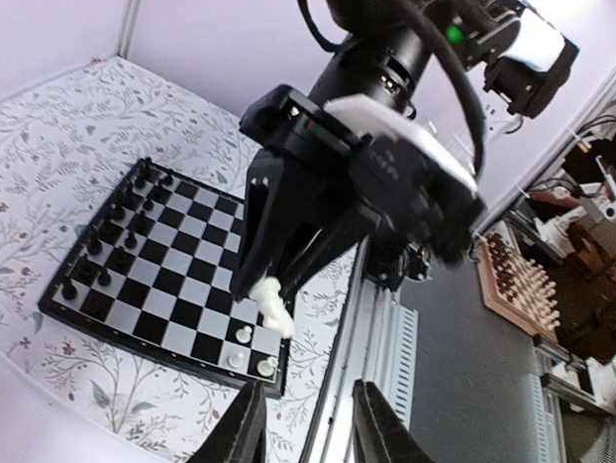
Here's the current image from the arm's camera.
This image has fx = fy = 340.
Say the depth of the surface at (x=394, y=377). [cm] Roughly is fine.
approx. 43 centimetres
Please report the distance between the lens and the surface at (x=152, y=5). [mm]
approx. 630 millimetres
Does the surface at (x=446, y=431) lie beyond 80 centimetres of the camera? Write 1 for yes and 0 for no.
0
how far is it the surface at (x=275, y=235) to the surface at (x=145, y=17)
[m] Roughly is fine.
approx. 0.82 metres
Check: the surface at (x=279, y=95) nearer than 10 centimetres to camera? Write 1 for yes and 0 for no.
0
